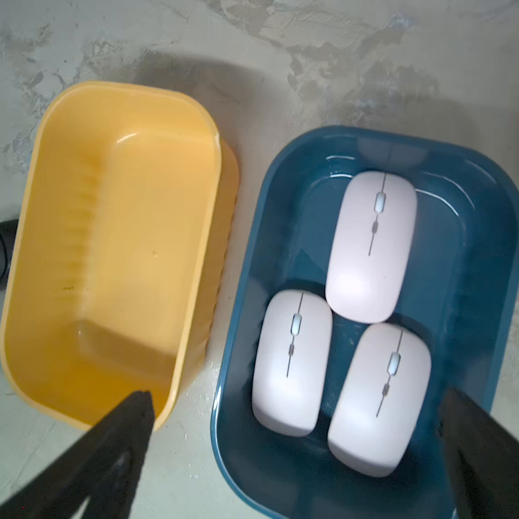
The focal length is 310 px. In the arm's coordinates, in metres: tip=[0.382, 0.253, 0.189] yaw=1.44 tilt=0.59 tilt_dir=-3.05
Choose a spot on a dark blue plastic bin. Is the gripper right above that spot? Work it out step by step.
Dark blue plastic bin: at (285, 474)
Where the gripper would land: (326, 332)
Gap right in the image ≈ -0.031 m
Gap up in the image ≈ -0.099 m
Image right, in the arm's axes = (cos(yaw), sin(yaw)) = (cos(1.44), sin(1.44)) = (0.130, 0.991)
Image up, in the arm's axes = (-sin(yaw), cos(yaw)) = (-0.991, 0.130)
Move = gap right × image right + gap up × image up = -0.031 × (0.130, 0.991) + (-0.099) × (-0.991, 0.130) = (0.094, -0.044) m
Goal = tip + move = (0.382, 0.253) + (0.094, -0.044) = (0.476, 0.209) m
Length of the move = √(0.094² + (-0.044)²) = 0.104 m
Lined up (within 0.02 m)? 0.104 ≥ 0.02, so no
